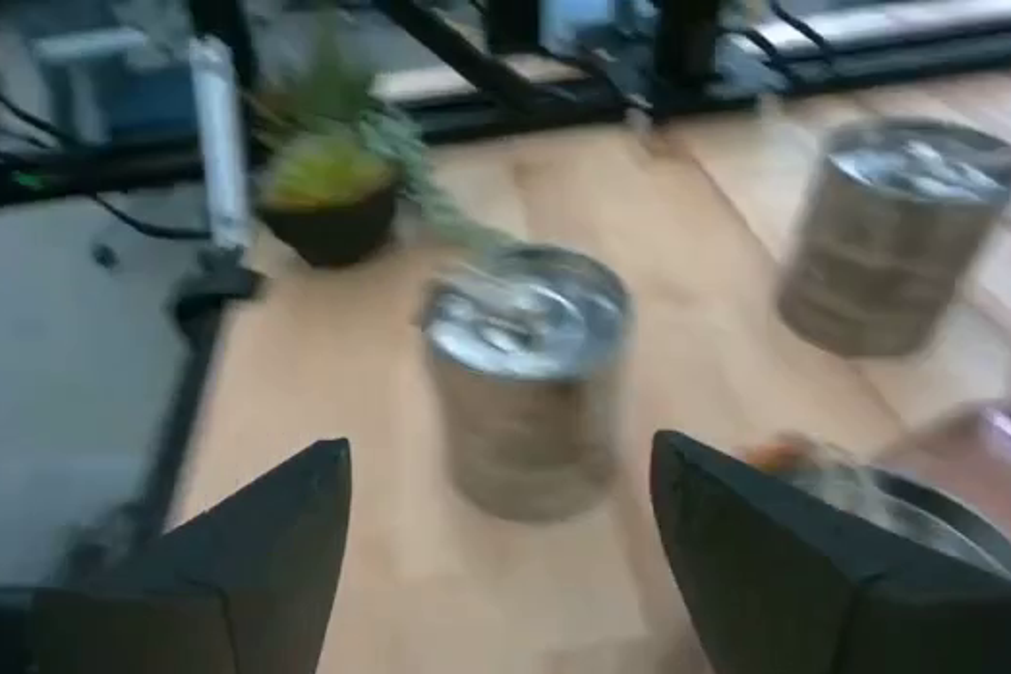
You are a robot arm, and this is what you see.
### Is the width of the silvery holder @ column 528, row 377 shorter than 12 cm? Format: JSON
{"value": true}

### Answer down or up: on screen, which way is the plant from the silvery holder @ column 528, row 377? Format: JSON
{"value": "up"}

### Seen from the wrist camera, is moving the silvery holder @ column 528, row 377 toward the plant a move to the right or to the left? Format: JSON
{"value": "left"}

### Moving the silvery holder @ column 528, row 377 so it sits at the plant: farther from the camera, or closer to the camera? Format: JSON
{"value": "farther"}

